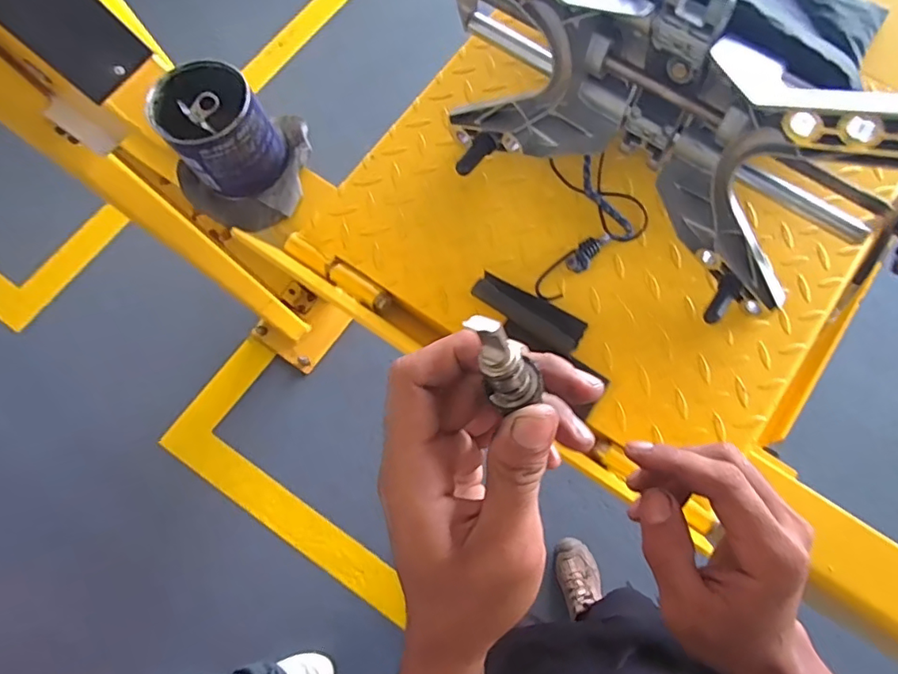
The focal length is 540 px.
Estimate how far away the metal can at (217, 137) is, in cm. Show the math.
Edges: (169, 71), (269, 189)
Physical size: about 16.3 cm
Size in the image = sqrt((269 - 169)^2 + (189 - 71)^2) = 155 px
Depth = focal length * physical size / size in the image = 540 * 16.3 / 155 = 56.8 cm
